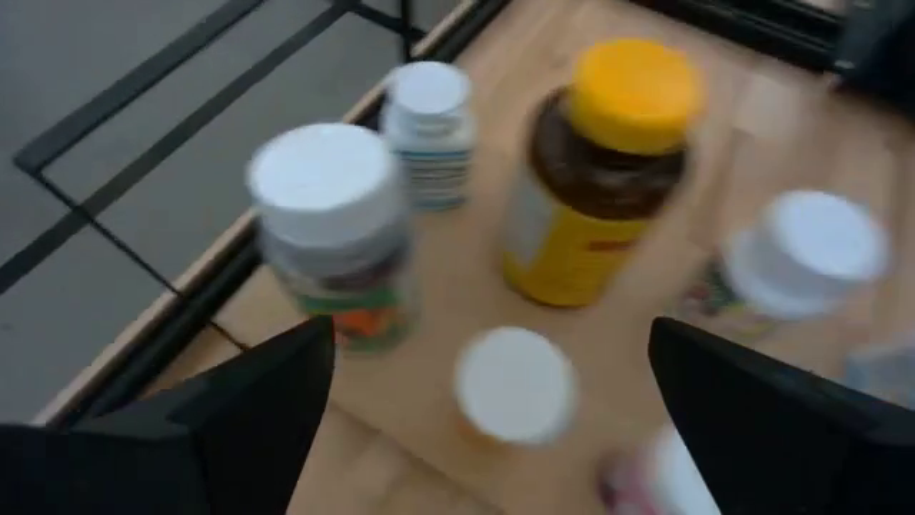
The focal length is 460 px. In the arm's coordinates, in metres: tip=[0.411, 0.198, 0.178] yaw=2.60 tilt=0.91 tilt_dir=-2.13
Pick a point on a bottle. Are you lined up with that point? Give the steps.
Bottle: at (605, 166)
Where the gripper would land, going straight down: (485, 420)
Gap right in the picture: about 0.046 m
Gap up in the picture: about 0.084 m
Picture right, in the arm's axes = (cos(yaw), sin(yaw)) = (cos(2.60), sin(2.60)) = (-0.857, 0.516)
Picture up, in the arm's axes = (-sin(yaw), cos(yaw)) = (-0.516, -0.857)
Move = gap right * picture right + gap up * picture up = 0.046 * (-0.857, 0.516) + 0.084 * (-0.516, -0.857) = (-0.083, -0.048) m
Goal = tip + move = (0.411, 0.198) + (-0.083, -0.048) = (0.328, 0.150) m
Length of the move = sqrt((-0.083)^2 + (-0.048)^2) = 0.096 m
Lined up (within 0.02 m)? 0.096 >= 0.02, so no
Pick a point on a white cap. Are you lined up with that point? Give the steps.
White cap: at (516, 374)
Where the gripper would land, going straight down: (485, 420)
Gap right in the picture: about 0.013 m
Gap up in the picture: about 0.017 m
Picture right, in the arm's axes = (cos(yaw), sin(yaw)) = (cos(2.60), sin(2.60)) = (-0.857, 0.516)
Picture up, in the arm's axes = (-sin(yaw), cos(yaw)) = (-0.516, -0.857)
Move = gap right * picture right + gap up * picture up = 0.013 * (-0.857, 0.516) + 0.017 * (-0.516, -0.857) = (-0.020, -0.008) m
Goal = tip + move = (0.411, 0.198) + (-0.020, -0.008) = (0.391, 0.190) m
Length of the move = sqrt((-0.020)^2 + (-0.008)^2) = 0.022 m
Lined up (within 0.02 m)? 0.022 >= 0.02, so no
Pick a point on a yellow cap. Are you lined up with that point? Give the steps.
Yellow cap: at (636, 99)
Where the gripper would land, going straight down: (485, 420)
Gap right in the picture: about 0.051 m
Gap up in the picture: about 0.091 m
Picture right, in the arm's axes = (cos(yaw), sin(yaw)) = (cos(2.60), sin(2.60)) = (-0.857, 0.516)
Picture up, in the arm's axes = (-sin(yaw), cos(yaw)) = (-0.516, -0.857)
Move = gap right * picture right + gap up * picture up = 0.051 * (-0.857, 0.516) + 0.091 * (-0.516, -0.857) = (-0.091, -0.052) m
Goal = tip + move = (0.411, 0.198) + (-0.091, -0.052) = (0.320, 0.146) m
Length of the move = sqrt((-0.091)^2 + (-0.052)^2) = 0.105 m
Lined up (within 0.02 m)? 0.105 >= 0.02, so no
